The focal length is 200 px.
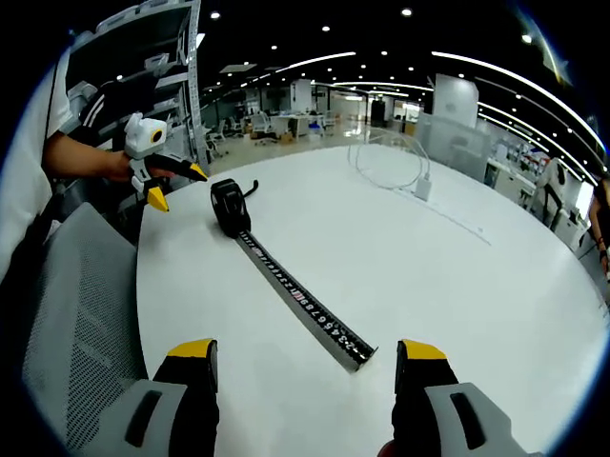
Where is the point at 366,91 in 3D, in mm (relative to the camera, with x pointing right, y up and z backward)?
(1757, 4519, -4644)

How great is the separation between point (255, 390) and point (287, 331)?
0.070 meters

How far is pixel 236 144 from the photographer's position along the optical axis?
13.618 ft

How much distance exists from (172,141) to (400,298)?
142.2 cm

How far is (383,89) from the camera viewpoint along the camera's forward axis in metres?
4.477

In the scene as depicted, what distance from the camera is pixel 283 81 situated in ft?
14.604

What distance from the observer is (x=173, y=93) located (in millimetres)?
950

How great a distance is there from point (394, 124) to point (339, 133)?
1896mm

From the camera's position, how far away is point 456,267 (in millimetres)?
251

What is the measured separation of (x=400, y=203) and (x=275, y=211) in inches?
10.47

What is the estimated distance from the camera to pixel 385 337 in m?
0.180

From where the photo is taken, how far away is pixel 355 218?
35.3 centimetres

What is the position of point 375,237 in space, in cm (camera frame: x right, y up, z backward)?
(10.7, 0.7, -30.9)

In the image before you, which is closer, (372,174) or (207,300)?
(207,300)

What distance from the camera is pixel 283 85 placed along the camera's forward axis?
454.1cm

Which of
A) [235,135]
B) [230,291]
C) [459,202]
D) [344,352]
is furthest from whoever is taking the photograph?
[235,135]

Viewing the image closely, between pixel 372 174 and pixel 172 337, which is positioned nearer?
pixel 172 337
